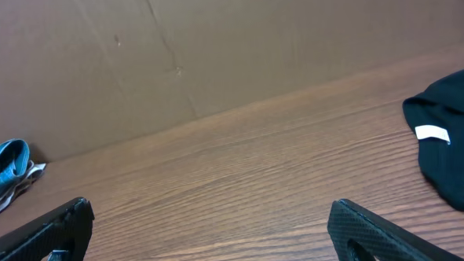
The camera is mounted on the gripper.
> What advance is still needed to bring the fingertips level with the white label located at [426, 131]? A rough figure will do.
Roughly 9 inches ahead of the tips.
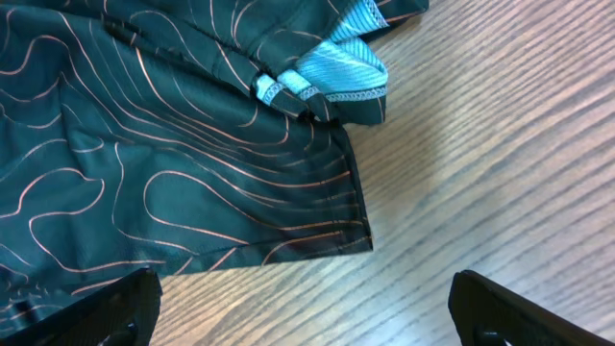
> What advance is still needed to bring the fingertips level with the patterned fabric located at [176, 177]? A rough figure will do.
Roughly 4 inches ahead of the tips.
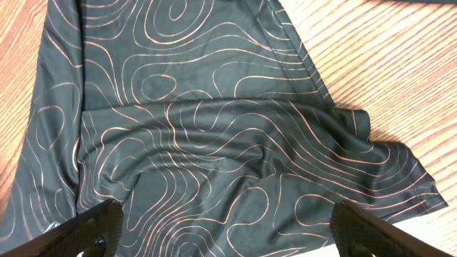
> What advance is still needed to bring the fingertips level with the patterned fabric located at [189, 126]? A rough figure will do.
Roughly 7 inches ahead of the tips.
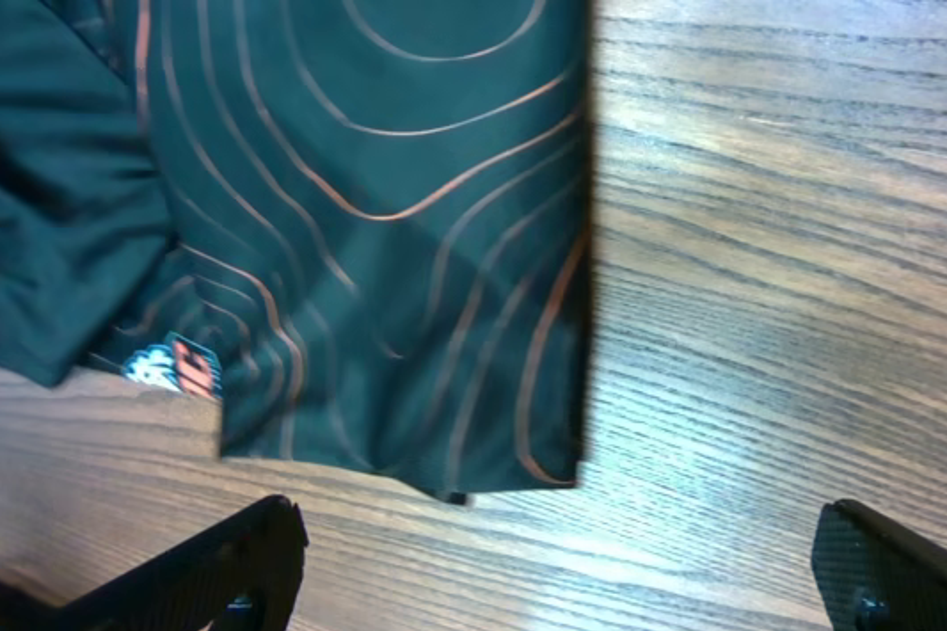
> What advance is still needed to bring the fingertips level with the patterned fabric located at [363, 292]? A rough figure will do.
Roughly 5 inches ahead of the tips.
